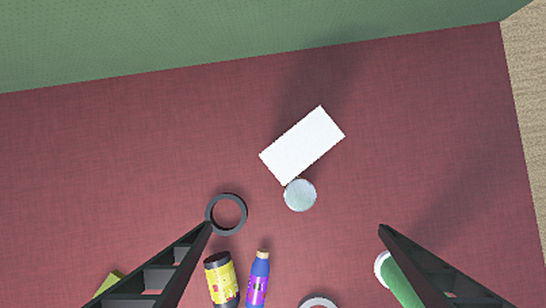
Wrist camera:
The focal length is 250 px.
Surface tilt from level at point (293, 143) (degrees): 0 degrees
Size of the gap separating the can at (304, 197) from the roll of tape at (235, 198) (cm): 9.8 centimetres
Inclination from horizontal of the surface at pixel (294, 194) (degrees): 1 degree
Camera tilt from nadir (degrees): 3 degrees
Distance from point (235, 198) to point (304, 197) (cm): 18.6 centimetres
